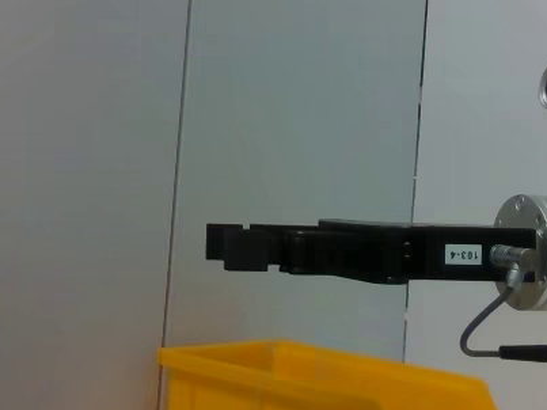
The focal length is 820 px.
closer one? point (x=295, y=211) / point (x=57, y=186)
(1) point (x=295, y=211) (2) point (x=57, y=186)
2
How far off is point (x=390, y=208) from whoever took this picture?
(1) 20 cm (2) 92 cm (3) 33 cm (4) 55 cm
2
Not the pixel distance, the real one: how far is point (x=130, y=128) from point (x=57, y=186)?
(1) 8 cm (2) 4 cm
1
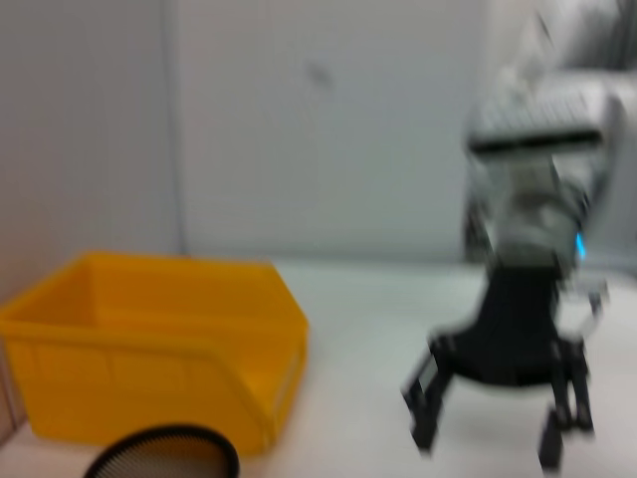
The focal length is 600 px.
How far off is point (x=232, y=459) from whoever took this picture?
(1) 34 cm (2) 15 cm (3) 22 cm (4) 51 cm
1
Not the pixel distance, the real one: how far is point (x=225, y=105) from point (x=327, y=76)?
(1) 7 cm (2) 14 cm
2
